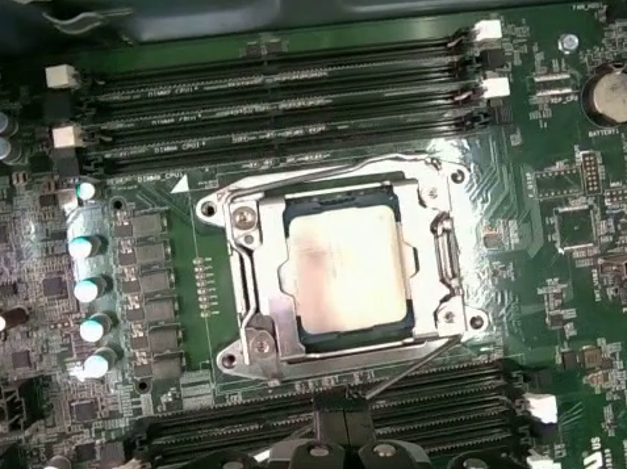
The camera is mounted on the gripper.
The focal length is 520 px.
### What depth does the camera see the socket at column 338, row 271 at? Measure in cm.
About 18.7 centimetres

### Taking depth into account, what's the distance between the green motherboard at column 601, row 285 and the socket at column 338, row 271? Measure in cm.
About 10.7 centimetres

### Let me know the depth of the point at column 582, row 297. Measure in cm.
About 20.6 centimetres

